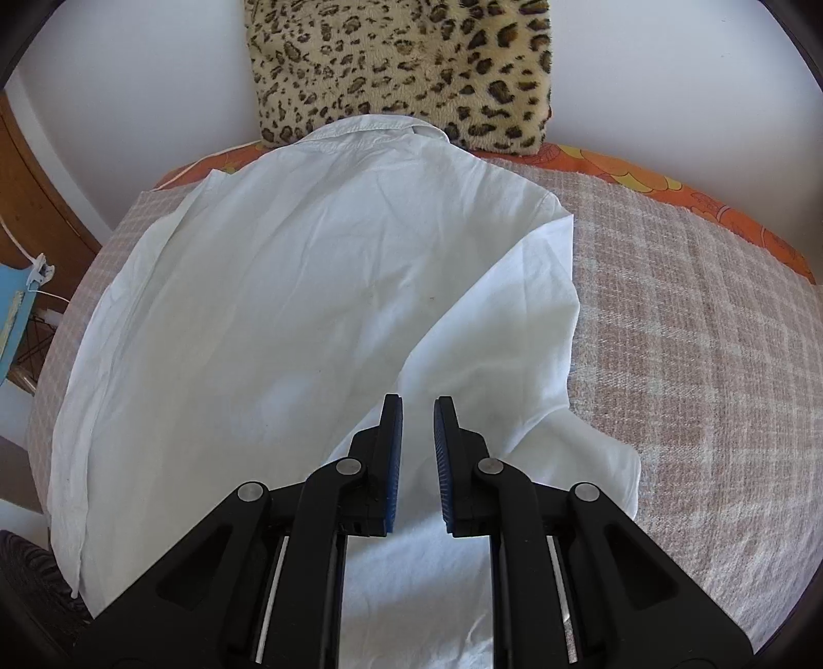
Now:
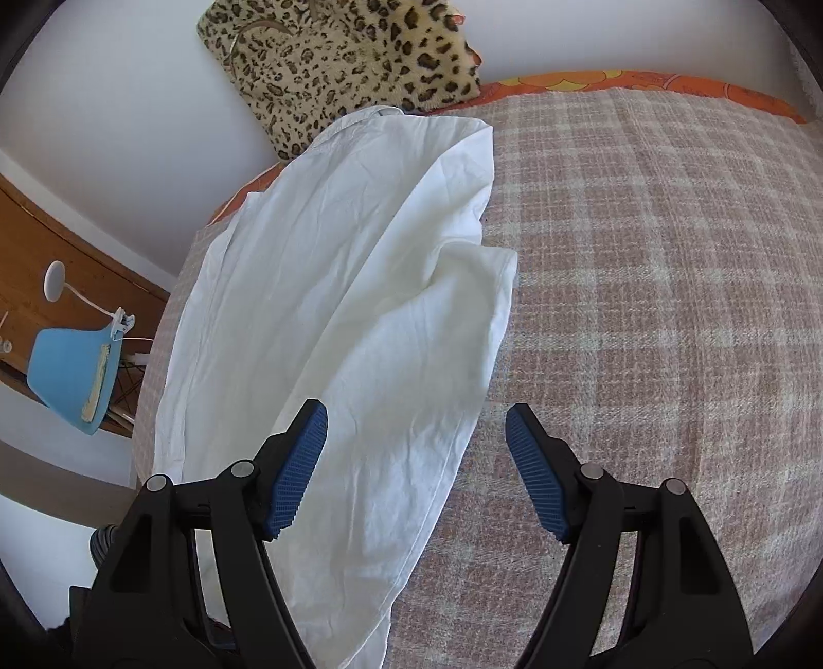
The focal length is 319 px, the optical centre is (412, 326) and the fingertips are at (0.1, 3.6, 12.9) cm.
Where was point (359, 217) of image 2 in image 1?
[371, 278]
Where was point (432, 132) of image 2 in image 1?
[491, 186]
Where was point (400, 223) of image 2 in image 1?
[453, 326]
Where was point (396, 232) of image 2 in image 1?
[445, 337]
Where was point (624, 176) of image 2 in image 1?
[694, 331]
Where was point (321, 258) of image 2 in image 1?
[301, 319]
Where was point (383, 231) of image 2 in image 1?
[424, 327]
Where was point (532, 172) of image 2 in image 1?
[611, 296]
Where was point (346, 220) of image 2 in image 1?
[350, 274]
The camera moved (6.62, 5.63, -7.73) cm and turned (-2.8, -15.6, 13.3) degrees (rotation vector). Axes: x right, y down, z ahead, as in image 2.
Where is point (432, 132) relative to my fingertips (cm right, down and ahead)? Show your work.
Same point in image 1: (491, 186)
Lens distortion: significant, but it mostly cancels in the depth
Corrected for the turn = (491, 186) rotated by (2.8, 15.6, -13.3) degrees = (552, 125)
Parallax in x = 552 − 432 = 120 px
Pixels from centre = 552 − 412 = 140 px
Depth = (focal length × move right − pixels from centre × move ahead) / parallax = (319 × 6.62 − 140 × (-7.73)) / 120 = (2111.78 − (-1082.2)) / 120 = 3193.98 / 120 = 26.6 cm
Right of the camera ≈ 1.9 cm
Down from the camera ≈ -18.6 cm
Offset = (right, down, depth) − fingertips = (1.9, -18.6, 26.6) − (0.1, 3.6, 12.9) = (1.8, -22.2, 13.7) cm
If I closed now, would that point be between the fingertips? no
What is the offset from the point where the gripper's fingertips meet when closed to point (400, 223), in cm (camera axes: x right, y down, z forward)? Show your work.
Same point in image 1: (453, 326)
Lens distortion: small
Corrected for the turn = (453, 326) rotated by (2.8, 15.6, -13.3) degrees = (543, 289)
Parallax in x = 543 − 400 = 143 px
Pixels from centre = 543 − 412 = 131 px
Depth = (focal length × move right − pixels from centre × move ahead) / parallax = (319 × 6.62 − 131 × (-7.73)) / 143 = (2111.78 − (-1012.63)) / 143 = 3124.41 / 143 = 21.8 cm
Right of the camera ≈ -0.8 cm
Down from the camera ≈ -7.3 cm
Offset = (right, down, depth) − fingertips = (-0.8, -7.3, 21.8) − (0.1, 3.6, 12.9) = (-0.9, -10.9, 8.9) cm
If I closed now, would that point be between the fingertips? no
